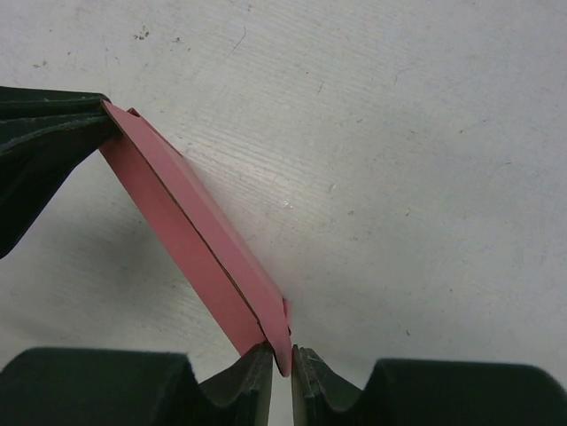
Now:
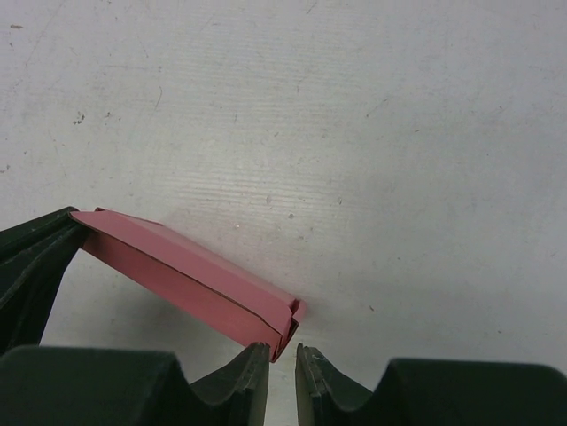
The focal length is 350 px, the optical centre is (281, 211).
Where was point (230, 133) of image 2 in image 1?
[310, 104]
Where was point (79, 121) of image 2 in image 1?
[141, 36]
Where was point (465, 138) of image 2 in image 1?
[555, 186]
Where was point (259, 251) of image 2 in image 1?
[306, 240]
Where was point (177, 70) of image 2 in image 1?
[269, 15]
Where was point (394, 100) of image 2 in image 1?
[494, 124]
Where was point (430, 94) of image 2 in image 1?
[532, 129]
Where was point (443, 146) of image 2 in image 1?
[529, 188]
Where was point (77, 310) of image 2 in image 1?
[86, 246]
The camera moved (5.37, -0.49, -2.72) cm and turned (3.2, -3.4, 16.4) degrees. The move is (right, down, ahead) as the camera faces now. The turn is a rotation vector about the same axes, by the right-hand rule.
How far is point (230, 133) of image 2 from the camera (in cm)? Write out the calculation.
In image 1: (310, 104)
Lens distortion: small
With the camera's turn undone = (310, 104) rotated by (-3.2, 3.4, -16.4) degrees = (302, 118)
Shift in x = 302 - 230 = 72 px
Pixels from centre = 302 - 281 = 21 px
Depth = (focal length * move right - pixels from centre * move ahead) / shift = (350 * 5.37 - 21 * (-2.72)) / 72 = (1879.5 - (-57.12)) / 72 = 1936.62 / 72 = 26.9 cm
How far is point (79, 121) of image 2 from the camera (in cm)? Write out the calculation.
In image 1: (141, 36)
Lens distortion: small
With the camera's turn undone = (141, 36) rotated by (-3.2, 3.4, -16.4) degrees = (129, 105)
Shift in x = 129 - 79 = 50 px
Pixels from centre = 129 - 281 = -152 px
Depth = (focal length * move right - pixels from centre * move ahead) / shift = (350 * 5.37 - (-152) * (-2.72)) / 50 = (1879.5 - 413.44) / 50 = 1466.06 / 50 = 29.3 cm
